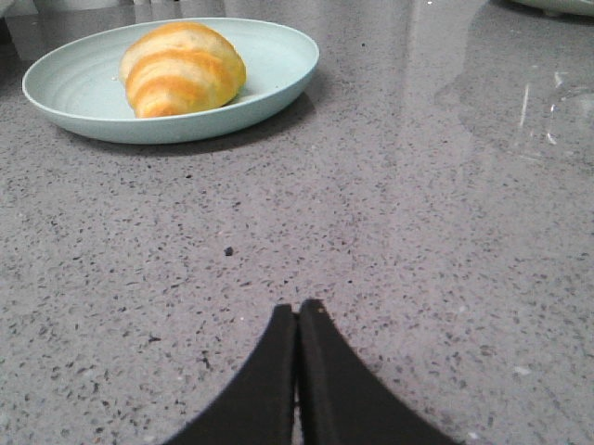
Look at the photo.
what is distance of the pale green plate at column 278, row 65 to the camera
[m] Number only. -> 0.364
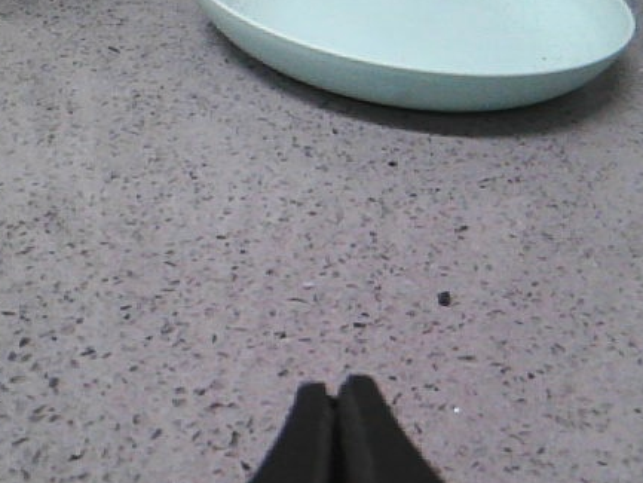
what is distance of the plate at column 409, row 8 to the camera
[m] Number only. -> 0.363
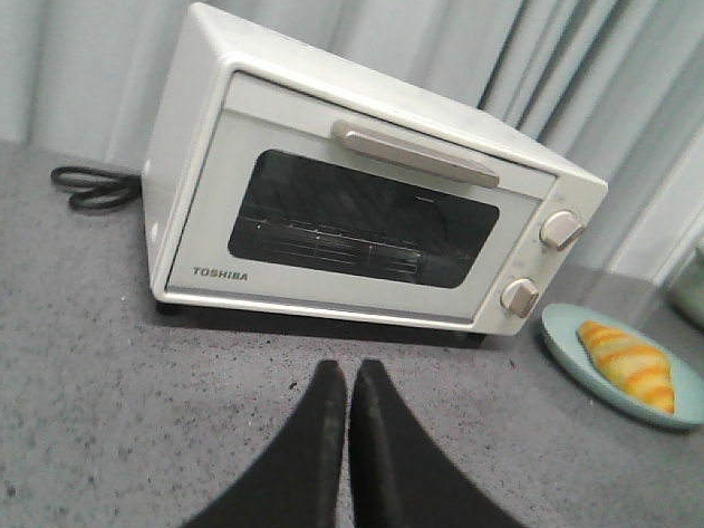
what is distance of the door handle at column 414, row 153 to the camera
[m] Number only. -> 0.374
